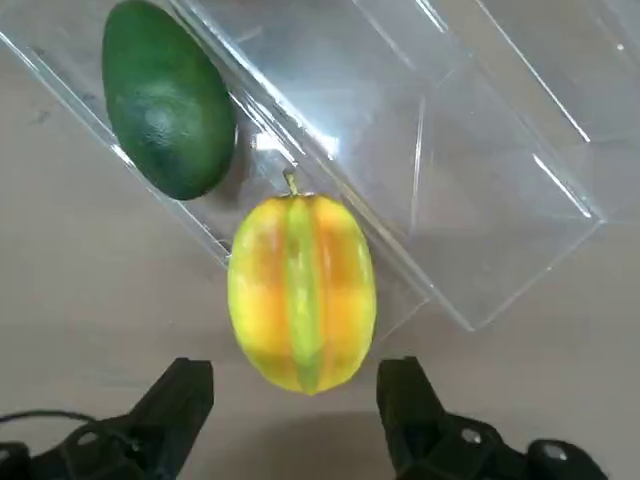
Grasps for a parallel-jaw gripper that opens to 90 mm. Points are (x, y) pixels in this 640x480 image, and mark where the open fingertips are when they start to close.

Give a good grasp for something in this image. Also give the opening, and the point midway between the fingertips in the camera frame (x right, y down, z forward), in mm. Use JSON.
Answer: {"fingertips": [[214, 287], [388, 283]], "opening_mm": 90, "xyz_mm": [-11, 22, 200]}

